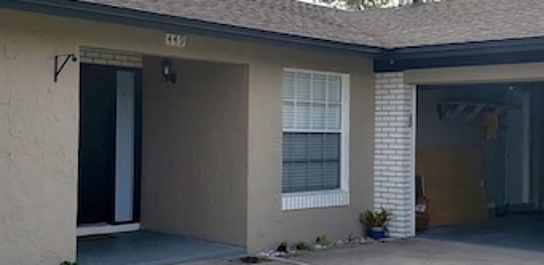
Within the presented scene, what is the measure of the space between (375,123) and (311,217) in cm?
203

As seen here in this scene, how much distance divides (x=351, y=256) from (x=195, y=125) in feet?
8.81

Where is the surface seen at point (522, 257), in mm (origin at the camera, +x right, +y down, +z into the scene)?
(3219, 1609, 9194)

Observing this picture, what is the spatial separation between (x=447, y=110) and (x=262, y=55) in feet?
15.8

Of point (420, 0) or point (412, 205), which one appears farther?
point (420, 0)

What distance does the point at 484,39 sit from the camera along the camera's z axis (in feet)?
30.8

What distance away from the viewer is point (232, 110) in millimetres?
9138

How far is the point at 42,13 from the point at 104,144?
3.55 metres

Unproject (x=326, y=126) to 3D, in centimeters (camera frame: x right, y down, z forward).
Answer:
(78, -8, 1024)

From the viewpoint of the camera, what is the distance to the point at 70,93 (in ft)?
23.7

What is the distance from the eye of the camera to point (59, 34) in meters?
7.13

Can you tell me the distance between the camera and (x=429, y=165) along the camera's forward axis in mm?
12231

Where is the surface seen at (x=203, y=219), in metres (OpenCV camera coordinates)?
(-0.92, 1.16, 9.44)

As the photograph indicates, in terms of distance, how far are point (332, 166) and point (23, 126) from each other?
4872mm

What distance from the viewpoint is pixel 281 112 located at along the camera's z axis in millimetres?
9461

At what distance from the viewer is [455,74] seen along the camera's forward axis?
1018 centimetres

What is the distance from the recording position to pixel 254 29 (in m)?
8.40

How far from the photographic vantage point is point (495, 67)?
9727 millimetres

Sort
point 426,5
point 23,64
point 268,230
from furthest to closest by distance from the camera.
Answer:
point 426,5, point 268,230, point 23,64

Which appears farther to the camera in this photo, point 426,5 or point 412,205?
point 426,5

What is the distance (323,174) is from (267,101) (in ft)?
5.38

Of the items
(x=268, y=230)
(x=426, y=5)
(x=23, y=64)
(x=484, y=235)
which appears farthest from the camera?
(x=426, y=5)

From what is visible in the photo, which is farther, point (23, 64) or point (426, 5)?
point (426, 5)
